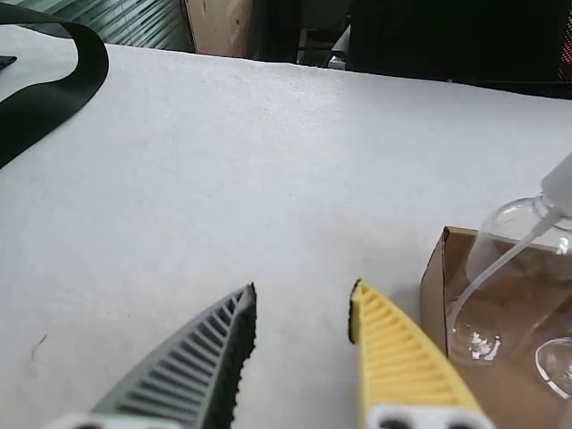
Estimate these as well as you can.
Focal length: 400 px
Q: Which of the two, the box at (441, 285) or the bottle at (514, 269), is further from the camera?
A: box
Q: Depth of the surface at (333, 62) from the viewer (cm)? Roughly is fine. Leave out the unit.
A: 69
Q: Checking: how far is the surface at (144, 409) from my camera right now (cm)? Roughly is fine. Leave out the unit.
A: 8
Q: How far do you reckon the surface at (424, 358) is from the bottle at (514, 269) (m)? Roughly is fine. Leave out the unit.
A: 0.10
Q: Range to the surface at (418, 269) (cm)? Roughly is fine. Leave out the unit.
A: 28
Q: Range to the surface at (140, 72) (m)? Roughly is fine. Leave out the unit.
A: 0.46
